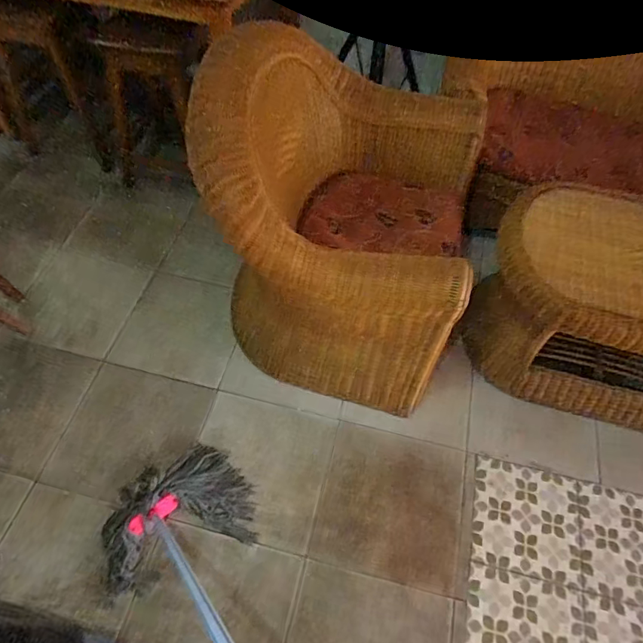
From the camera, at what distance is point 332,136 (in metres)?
1.50

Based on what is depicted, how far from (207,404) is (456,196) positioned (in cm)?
104.9

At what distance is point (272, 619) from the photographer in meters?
1.20

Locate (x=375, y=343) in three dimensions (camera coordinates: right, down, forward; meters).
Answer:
(0.153, 0.063, 1.340)

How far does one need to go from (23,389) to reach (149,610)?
31.90 inches

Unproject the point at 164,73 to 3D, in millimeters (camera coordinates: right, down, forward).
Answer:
(-614, -966, 1850)

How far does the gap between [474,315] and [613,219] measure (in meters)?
0.49

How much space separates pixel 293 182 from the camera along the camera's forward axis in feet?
4.80

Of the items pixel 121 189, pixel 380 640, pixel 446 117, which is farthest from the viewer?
pixel 121 189

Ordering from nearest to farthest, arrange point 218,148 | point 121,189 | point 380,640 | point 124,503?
point 218,148 → point 380,640 → point 124,503 → point 121,189

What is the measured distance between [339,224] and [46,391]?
3.567ft

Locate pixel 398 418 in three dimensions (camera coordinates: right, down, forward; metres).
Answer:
(0.243, 0.305, 1.490)

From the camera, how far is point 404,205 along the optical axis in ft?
5.04

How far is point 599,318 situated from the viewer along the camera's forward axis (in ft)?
3.96

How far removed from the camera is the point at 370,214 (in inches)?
61.29

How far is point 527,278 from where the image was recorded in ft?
4.15

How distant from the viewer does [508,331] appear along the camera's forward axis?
1520 millimetres

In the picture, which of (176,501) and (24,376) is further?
(24,376)

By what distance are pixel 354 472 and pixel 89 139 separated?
161.4 cm

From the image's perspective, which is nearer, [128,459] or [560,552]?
[560,552]

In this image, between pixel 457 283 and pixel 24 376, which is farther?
pixel 24 376

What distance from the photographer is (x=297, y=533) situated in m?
1.31

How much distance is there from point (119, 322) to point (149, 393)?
305 millimetres
